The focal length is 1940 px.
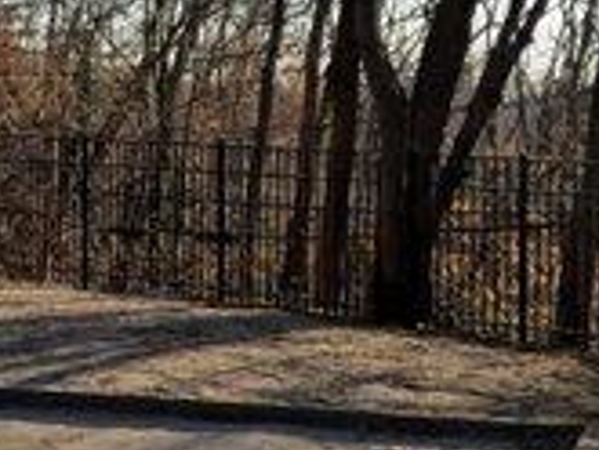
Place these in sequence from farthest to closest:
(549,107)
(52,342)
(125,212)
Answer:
(549,107) > (125,212) > (52,342)

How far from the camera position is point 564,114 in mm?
55672

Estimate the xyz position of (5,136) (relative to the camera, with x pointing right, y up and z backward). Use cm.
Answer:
(-290, 88, -1898)

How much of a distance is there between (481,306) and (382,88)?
2.20 metres

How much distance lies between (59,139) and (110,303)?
3775 mm

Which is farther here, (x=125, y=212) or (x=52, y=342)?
(x=125, y=212)

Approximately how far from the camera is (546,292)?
18.0 metres

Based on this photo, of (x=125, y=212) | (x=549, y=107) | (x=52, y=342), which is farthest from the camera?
(x=549, y=107)

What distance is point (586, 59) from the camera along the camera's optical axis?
50798 millimetres

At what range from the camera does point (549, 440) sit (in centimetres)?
973

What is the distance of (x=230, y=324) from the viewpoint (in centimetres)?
1426

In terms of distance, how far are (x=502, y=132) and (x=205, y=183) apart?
135 feet

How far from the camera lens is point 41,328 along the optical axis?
1322 cm

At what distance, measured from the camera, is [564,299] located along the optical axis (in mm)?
16975

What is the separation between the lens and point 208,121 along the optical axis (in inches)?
1963

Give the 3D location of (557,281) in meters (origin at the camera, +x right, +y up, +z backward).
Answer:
(2.39, -0.52, -18.33)

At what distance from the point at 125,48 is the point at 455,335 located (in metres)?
31.2

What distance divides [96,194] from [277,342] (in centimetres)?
678

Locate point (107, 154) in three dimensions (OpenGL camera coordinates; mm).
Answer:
(-1933, 711, -19398)

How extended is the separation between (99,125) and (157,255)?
23350mm

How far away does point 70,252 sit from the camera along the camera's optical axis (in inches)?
815

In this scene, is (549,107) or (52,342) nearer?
(52,342)
